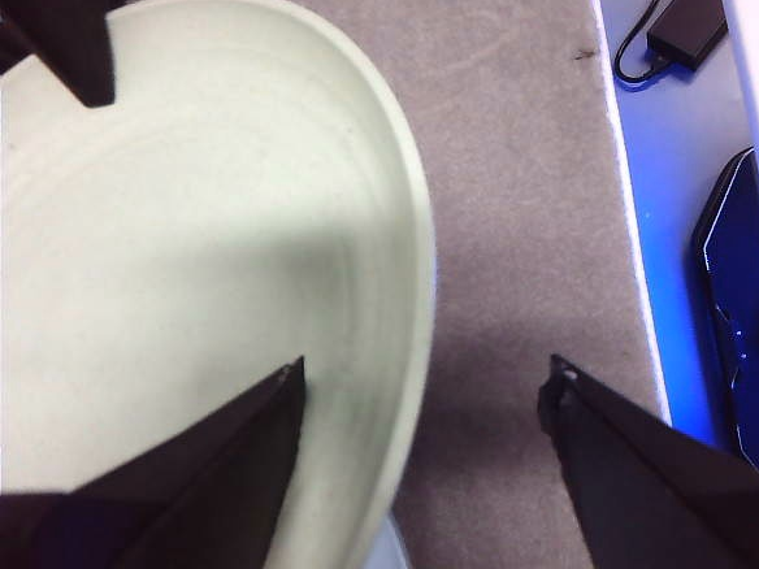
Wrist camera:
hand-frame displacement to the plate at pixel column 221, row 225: left by 6.0 cm, up by 2.0 cm, forward by 5.1 cm
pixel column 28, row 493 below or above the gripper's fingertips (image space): below
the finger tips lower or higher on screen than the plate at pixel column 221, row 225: lower
